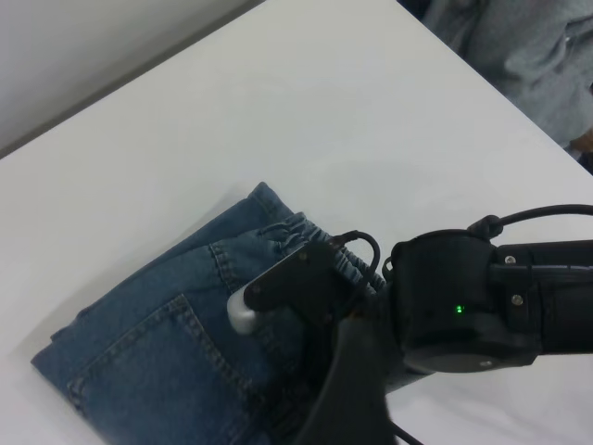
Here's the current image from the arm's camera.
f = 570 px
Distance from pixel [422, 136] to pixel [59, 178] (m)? 0.304 metres.
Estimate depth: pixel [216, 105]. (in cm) 48.6 centimetres.
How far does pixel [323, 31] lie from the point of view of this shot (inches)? 21.3 inches.
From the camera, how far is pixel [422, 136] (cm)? 50.9 centimetres.
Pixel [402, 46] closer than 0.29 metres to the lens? No.
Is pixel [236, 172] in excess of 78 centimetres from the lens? No.
